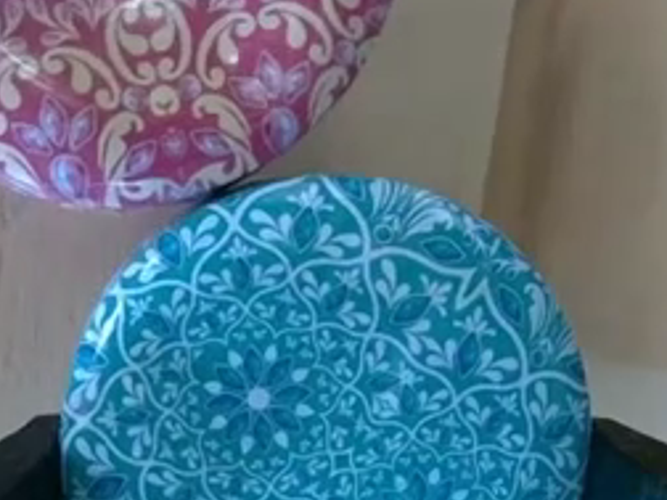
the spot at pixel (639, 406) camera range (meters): 0.132
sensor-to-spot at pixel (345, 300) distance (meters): 0.095
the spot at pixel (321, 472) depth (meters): 0.095
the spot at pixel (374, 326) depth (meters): 0.095
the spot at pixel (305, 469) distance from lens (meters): 0.094
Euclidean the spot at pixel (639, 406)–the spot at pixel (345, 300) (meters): 0.060
